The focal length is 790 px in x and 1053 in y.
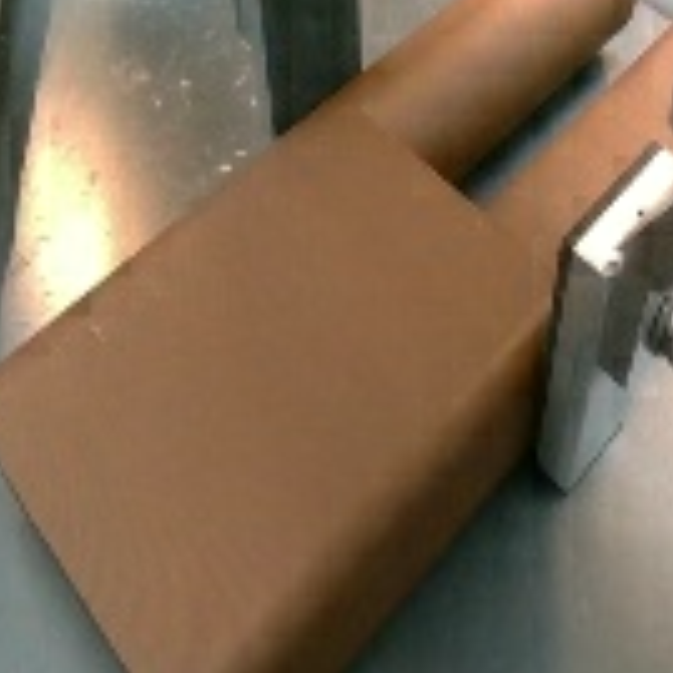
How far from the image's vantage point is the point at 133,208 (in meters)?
0.171

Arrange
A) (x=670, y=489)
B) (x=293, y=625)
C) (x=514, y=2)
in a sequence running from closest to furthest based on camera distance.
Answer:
(x=293, y=625) < (x=670, y=489) < (x=514, y=2)

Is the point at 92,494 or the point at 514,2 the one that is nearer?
the point at 92,494

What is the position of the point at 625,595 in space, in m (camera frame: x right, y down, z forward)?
(0.046, 0.031, 0.119)

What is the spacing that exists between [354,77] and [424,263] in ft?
0.152

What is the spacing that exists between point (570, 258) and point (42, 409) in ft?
0.273

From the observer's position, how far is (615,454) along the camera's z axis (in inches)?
5.21

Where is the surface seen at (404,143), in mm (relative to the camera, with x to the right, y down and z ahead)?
(13, -28, 155)

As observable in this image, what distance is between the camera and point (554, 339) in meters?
0.120

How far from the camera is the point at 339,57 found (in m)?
0.161

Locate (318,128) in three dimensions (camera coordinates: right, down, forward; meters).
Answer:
(-0.003, -0.029, 0.151)

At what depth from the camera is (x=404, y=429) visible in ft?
0.381

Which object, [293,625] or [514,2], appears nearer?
[293,625]

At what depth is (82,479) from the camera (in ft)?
0.396

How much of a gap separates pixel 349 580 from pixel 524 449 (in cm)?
3.9

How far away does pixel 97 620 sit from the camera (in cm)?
11.0

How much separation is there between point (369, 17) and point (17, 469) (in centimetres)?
12.1

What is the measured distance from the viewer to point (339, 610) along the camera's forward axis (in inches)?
4.31

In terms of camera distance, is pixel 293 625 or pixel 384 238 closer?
pixel 293 625

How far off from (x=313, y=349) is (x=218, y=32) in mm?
98

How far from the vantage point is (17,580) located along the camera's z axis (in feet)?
0.423

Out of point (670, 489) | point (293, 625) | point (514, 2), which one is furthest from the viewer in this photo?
point (514, 2)
